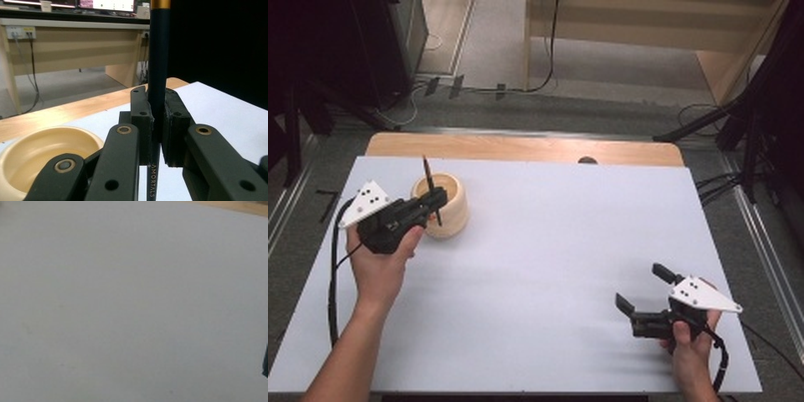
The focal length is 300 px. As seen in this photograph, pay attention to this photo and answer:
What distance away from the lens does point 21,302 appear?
235mm

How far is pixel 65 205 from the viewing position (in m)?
0.406

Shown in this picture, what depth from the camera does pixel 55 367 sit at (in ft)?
0.598

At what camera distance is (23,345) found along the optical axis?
196 mm

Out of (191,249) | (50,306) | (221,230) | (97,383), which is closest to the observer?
(97,383)

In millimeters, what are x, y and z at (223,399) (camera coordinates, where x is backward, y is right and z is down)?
(-171, 49, 54)

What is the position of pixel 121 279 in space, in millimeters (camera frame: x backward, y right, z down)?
(-265, -11, -18)

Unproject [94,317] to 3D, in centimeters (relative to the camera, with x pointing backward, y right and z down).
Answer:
(-22.2, -3.0, 1.2)

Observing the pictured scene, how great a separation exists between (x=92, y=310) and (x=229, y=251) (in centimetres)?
15.7

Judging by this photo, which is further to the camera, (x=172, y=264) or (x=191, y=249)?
(x=191, y=249)

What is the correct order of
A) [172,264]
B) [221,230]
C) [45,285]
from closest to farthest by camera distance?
[45,285] < [172,264] < [221,230]

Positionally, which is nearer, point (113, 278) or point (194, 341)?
point (194, 341)

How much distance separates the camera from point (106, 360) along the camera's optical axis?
0.622 ft

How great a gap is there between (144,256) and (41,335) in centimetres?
13.8

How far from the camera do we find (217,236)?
337 mm

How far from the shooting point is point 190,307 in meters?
0.237

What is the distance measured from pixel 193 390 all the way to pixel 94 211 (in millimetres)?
286

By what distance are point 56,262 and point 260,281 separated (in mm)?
180

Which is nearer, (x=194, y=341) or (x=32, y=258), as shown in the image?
(x=194, y=341)

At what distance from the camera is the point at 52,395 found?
0.544 ft

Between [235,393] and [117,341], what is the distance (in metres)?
0.077

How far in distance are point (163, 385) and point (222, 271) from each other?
14.1cm

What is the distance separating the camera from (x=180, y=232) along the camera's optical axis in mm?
345
